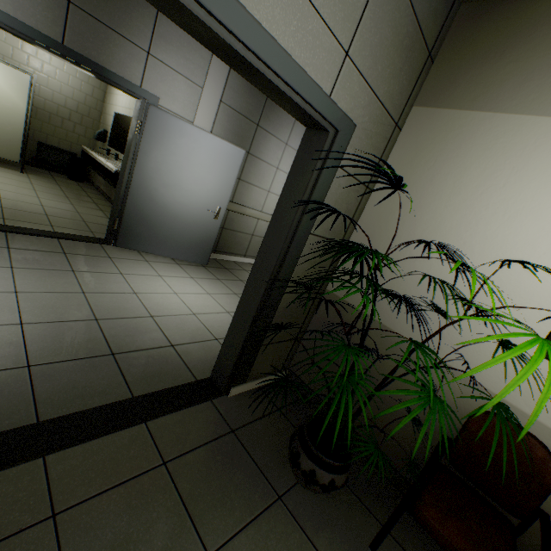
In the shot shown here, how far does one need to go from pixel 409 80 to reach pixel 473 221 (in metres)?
1.09

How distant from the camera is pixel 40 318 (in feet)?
7.36

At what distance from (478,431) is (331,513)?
3.35 ft

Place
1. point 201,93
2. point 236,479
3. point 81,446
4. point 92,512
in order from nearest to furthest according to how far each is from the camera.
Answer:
point 92,512
point 81,446
point 236,479
point 201,93

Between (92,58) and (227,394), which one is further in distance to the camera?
(92,58)

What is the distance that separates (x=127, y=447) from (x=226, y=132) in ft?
14.8

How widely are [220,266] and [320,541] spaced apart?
14.1 feet

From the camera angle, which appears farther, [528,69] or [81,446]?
[528,69]

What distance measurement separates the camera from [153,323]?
2.77 m

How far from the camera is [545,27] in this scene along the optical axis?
1652 millimetres

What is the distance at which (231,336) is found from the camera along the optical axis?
2.17 meters

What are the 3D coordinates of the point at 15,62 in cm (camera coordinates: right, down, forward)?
(-564, -462, 597)

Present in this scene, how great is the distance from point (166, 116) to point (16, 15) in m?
1.53

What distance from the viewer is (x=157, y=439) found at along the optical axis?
168cm

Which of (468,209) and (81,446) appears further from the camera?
(468,209)

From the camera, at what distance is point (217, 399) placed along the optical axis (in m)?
2.16

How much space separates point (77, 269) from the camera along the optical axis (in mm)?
3172

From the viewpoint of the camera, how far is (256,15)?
1104 mm

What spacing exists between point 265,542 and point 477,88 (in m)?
3.02

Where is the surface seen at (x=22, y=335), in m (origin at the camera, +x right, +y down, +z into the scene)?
(-1.85, 0.44, 2.02)

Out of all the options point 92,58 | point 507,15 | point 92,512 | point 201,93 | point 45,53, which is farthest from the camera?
point 45,53

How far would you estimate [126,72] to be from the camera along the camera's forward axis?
3400mm

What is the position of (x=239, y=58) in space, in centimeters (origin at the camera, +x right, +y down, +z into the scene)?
(-15, -93, 118)
